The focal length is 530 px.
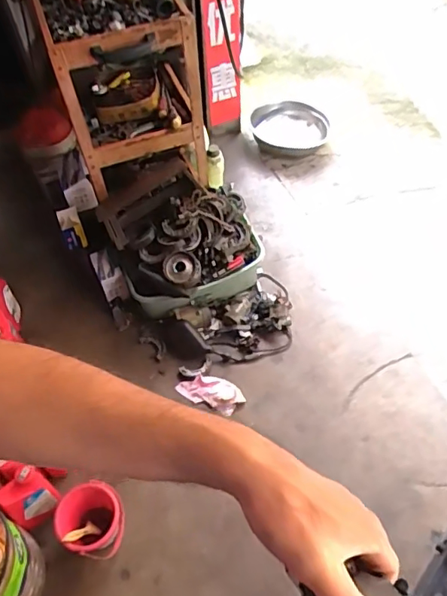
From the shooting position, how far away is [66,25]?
4.157 feet

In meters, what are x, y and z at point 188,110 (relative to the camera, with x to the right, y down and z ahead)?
(-0.104, -0.555, 1.565)

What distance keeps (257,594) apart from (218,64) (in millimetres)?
1777

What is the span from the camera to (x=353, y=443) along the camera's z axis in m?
1.467

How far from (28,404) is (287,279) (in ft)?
5.103

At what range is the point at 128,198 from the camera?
5.621 ft

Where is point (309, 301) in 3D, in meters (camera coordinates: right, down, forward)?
(0.298, 0.012, 1.819)

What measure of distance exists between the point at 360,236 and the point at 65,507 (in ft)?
4.674

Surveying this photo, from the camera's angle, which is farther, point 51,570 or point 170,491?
point 170,491

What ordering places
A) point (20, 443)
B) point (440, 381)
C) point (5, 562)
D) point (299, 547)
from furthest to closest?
point (440, 381)
point (5, 562)
point (20, 443)
point (299, 547)

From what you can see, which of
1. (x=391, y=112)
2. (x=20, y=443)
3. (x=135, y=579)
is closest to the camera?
(x=20, y=443)

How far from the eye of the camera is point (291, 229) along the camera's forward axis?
6.456 feet

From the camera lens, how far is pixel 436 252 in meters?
2.055

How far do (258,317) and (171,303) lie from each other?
29.8 cm

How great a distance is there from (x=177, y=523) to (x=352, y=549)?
121.5 centimetres

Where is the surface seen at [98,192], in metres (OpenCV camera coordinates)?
(-0.385, -0.327, 1.622)

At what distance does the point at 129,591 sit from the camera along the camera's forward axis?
130.6 centimetres

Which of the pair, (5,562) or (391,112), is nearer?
(5,562)

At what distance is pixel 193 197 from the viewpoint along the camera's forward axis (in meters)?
1.621

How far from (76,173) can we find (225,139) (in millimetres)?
766

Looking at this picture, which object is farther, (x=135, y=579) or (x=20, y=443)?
(x=135, y=579)

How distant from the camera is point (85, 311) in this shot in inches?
69.83

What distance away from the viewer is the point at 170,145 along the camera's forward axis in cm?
163.4
